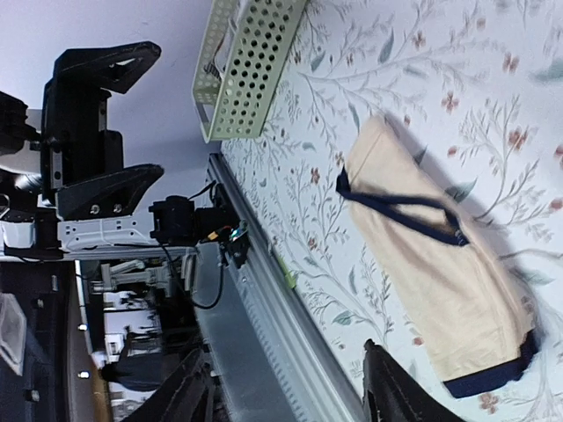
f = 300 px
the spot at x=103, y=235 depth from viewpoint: 45.7 centimeters
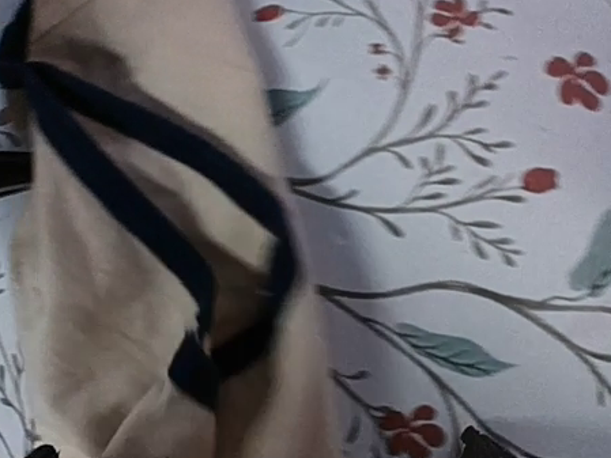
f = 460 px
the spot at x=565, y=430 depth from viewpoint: 9.4 centimeters
